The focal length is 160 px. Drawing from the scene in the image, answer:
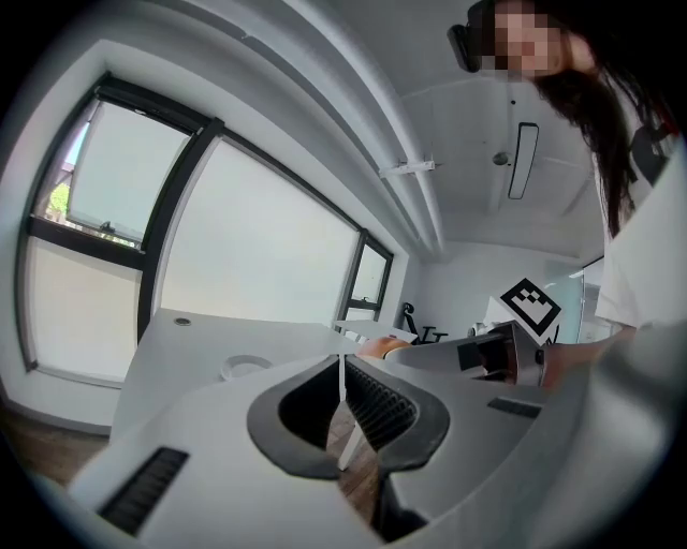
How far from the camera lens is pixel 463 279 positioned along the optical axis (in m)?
2.442

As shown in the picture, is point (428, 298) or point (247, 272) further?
point (428, 298)

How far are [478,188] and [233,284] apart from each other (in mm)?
3435

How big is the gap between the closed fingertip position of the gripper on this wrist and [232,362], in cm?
40.4

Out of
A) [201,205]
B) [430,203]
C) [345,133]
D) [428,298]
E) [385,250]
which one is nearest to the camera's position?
[201,205]

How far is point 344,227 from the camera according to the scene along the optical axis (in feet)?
5.309

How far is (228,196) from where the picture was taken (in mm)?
804

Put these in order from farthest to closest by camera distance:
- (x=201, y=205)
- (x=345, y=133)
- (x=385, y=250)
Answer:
(x=385, y=250)
(x=345, y=133)
(x=201, y=205)

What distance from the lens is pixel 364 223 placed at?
163.6 centimetres

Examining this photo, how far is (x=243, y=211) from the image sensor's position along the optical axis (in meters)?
0.895

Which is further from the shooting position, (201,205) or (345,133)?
(345,133)

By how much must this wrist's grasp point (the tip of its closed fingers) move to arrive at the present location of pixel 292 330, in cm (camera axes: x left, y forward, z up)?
(25.3, 63.6, -22.0)

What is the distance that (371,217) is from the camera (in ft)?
4.710

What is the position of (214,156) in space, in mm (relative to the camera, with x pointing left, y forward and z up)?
(757, 673, 700)

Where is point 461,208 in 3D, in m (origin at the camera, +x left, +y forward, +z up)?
(-2.297, 2.623, 1.292)

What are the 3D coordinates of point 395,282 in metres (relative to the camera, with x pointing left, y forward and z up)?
(-0.766, 2.299, -0.116)

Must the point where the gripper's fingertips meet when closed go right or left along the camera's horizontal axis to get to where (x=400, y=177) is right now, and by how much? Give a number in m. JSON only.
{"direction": "right", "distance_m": 0.433}

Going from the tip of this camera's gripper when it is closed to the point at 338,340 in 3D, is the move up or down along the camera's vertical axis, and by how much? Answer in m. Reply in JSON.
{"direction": "down", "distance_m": 0.289}

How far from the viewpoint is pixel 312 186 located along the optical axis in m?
1.168

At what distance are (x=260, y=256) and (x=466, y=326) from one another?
306.3 centimetres

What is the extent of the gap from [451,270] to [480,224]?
3.440 ft

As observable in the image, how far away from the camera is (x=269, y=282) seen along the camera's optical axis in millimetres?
1120

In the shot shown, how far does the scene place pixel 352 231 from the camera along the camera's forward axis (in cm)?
172.9

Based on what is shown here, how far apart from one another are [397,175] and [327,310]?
1.364m

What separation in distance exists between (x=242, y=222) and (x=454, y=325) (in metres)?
3.167

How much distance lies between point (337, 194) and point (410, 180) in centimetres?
62.3

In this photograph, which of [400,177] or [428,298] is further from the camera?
[428,298]
